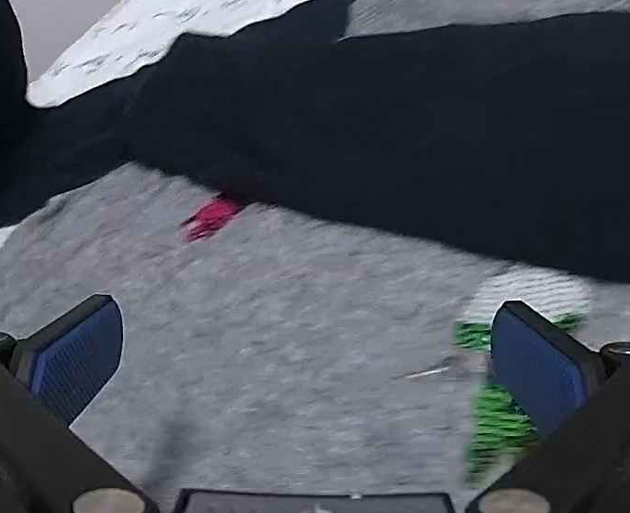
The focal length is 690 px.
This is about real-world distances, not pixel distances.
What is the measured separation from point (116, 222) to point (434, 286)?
0.176 m

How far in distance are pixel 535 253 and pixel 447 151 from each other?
55 millimetres

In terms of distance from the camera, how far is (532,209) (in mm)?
198

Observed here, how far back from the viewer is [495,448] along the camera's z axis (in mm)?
159

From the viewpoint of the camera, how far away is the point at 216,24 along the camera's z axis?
1.560 feet

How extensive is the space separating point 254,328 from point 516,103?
11.7 centimetres

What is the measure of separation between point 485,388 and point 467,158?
8.3cm

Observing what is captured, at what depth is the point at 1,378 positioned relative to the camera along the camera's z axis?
3.27 inches

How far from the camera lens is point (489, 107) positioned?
234mm

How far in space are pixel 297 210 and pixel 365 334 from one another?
0.071 metres

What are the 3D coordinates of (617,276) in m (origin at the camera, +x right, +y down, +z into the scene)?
(0.080, 0.007, 0.171)

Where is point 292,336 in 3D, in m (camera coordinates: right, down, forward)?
(-0.007, 0.025, 0.219)

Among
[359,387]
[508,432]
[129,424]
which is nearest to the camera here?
[508,432]

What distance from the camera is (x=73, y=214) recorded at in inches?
13.72

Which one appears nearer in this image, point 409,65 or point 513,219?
point 513,219

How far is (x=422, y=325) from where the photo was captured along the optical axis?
0.643 feet

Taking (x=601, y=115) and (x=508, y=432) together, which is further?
(x=601, y=115)

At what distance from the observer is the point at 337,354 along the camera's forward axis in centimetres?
20.4

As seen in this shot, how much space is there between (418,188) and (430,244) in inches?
0.88

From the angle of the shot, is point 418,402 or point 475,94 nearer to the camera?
point 418,402

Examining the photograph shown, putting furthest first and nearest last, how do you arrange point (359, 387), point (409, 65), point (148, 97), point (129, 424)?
point (148, 97)
point (409, 65)
point (129, 424)
point (359, 387)

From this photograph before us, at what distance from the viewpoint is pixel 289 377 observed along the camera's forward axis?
20.7cm

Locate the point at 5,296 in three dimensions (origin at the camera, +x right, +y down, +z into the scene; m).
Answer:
(-0.161, 0.025, 0.336)
